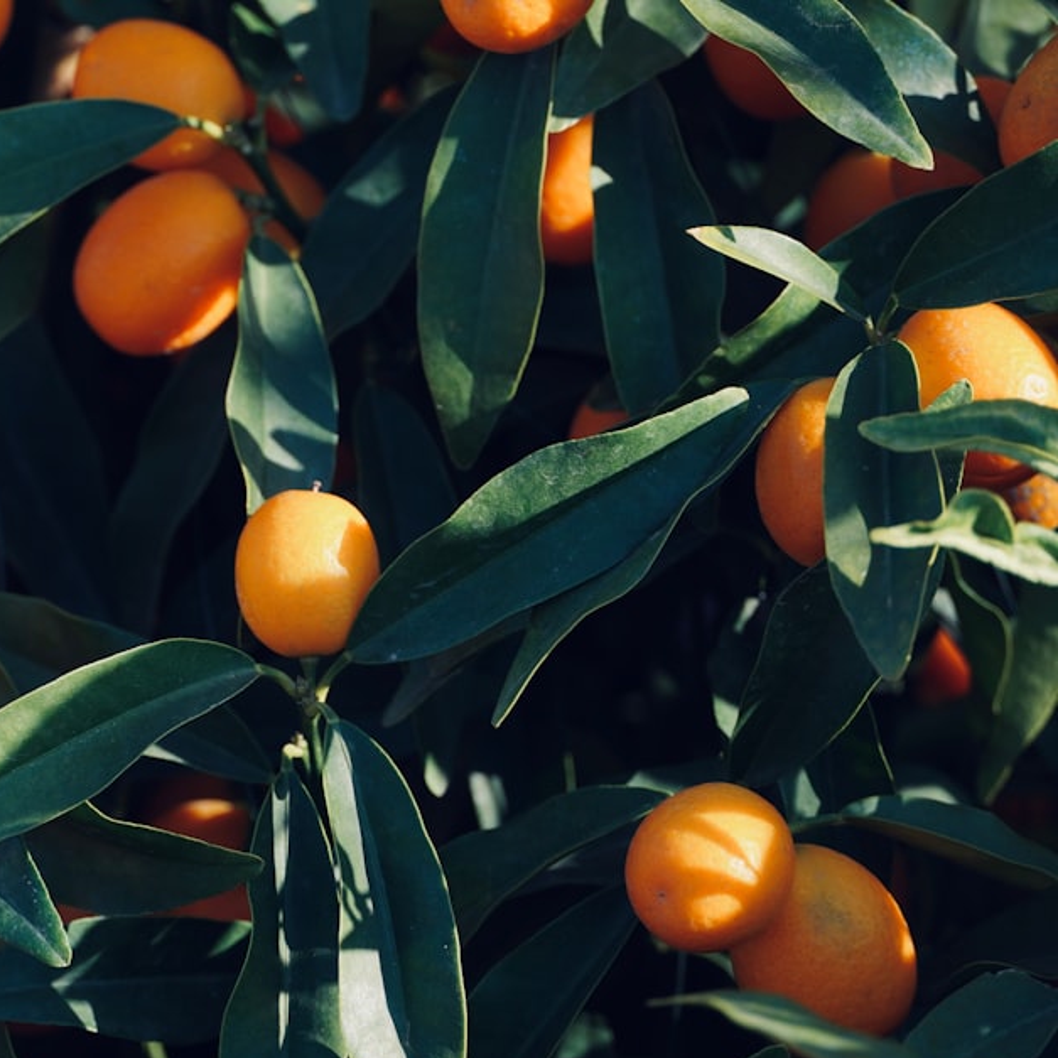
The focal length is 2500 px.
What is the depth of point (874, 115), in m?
0.44
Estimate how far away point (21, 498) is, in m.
0.53
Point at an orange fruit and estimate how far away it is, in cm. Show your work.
Pixel: (834, 945)
Edges: (788, 891), (898, 1026)
Span in pixels = sqrt((898 - 788)^2 + (1026 - 891)^2) = 174 px
Actual span ≈ 3.0 cm
Distance from the camera = focal length * actual span / span in pixels = 2500 * 3.0 / 174 = 43.1 cm
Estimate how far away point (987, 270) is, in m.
0.43
